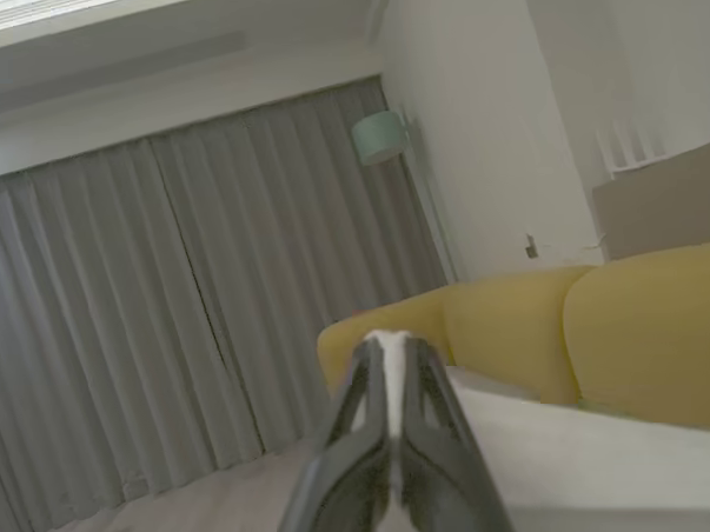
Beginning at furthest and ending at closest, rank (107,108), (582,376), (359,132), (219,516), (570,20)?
(107,108), (359,132), (219,516), (570,20), (582,376)

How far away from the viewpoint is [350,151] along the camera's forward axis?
3.77m

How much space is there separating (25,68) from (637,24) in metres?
2.89

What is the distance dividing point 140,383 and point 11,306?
2.882 feet

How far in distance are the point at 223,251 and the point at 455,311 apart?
1.69 m

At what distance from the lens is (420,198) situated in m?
3.73

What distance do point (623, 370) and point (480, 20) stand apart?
147.6cm

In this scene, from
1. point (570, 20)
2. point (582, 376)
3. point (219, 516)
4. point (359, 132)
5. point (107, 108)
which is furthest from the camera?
point (107, 108)

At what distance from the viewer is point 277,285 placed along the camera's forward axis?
3.64m

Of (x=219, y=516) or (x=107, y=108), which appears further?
(x=107, y=108)

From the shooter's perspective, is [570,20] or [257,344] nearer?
[570,20]

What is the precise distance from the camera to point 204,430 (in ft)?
11.54

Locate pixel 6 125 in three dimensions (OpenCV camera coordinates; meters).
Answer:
(-2.047, -0.825, 3.520)

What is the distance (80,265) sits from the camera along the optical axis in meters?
3.54

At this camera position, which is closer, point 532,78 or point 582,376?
point 582,376

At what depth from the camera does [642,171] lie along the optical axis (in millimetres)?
1522

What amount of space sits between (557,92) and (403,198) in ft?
6.57

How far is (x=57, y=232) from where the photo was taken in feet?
11.63

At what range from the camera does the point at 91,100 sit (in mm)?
3581

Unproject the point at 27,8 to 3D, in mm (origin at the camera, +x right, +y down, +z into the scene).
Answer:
(-1473, -1159, 2713)

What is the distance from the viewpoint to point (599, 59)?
71.88 inches

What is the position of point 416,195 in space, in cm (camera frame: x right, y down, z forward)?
(40.3, -45.6, 378.8)

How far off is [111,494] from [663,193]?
338.7cm
